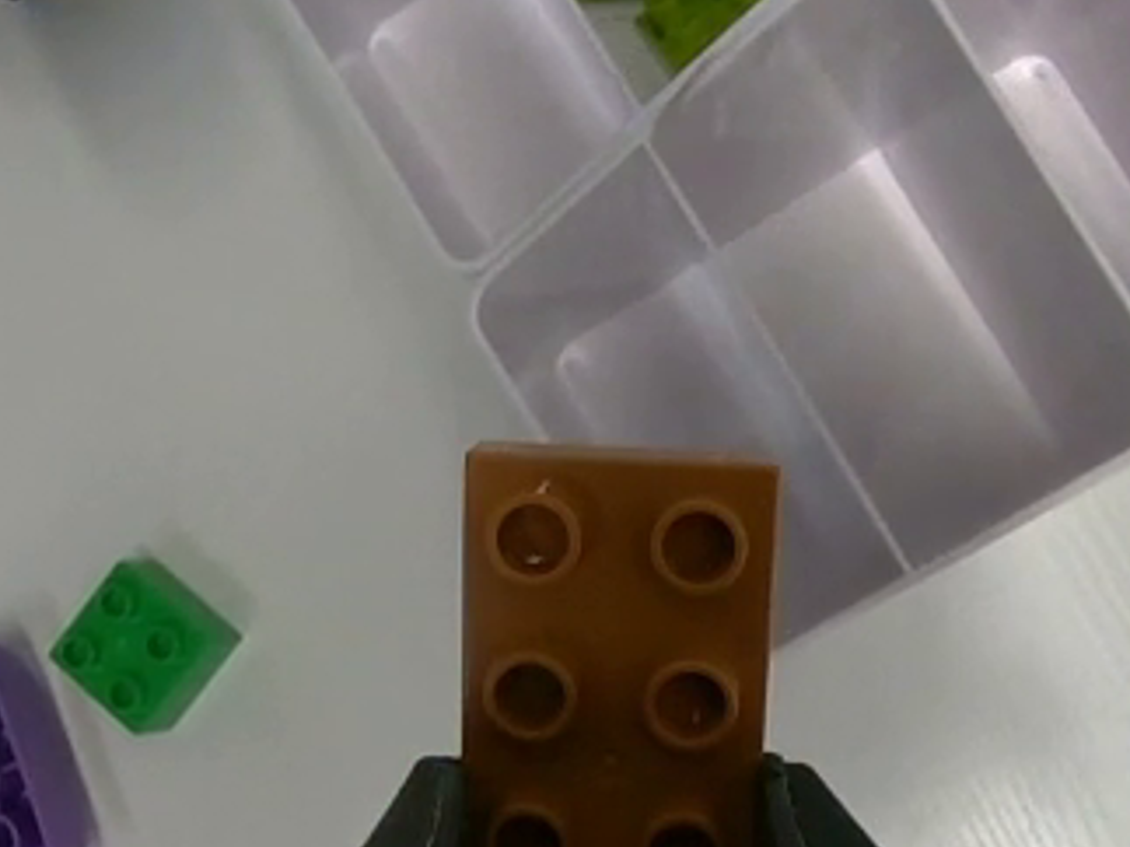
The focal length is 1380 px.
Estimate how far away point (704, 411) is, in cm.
33.4
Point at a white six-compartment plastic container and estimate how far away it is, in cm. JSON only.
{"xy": [1086, 120], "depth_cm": 32.0}
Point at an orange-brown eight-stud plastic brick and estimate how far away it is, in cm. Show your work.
Position in the image: (617, 568)
Endpoints: (464, 731), (761, 750)
Size in pixels = sqrt((761 - 464)**2 + (750 - 731)**2) = 298 px
Physical size ~ 2.9 cm
Distance from the camera = focal length * physical size / size in pixels = 1380 * 2.9 / 298 = 13.4 cm
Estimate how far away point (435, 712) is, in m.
0.35
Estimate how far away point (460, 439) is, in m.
0.34
